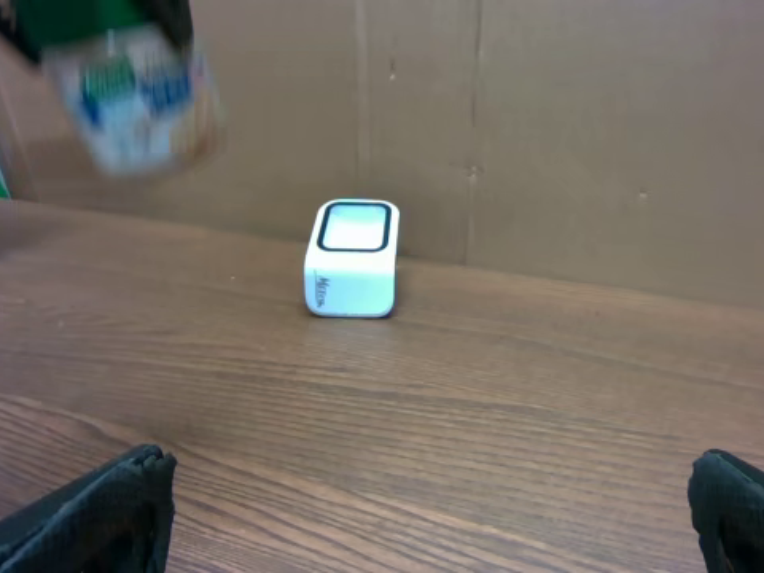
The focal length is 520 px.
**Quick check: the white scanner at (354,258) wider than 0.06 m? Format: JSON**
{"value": true}

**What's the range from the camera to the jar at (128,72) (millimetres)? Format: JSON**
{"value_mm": 220}

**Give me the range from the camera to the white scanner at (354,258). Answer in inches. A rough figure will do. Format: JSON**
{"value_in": 20}

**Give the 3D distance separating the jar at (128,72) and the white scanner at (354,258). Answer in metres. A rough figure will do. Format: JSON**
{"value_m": 0.30}

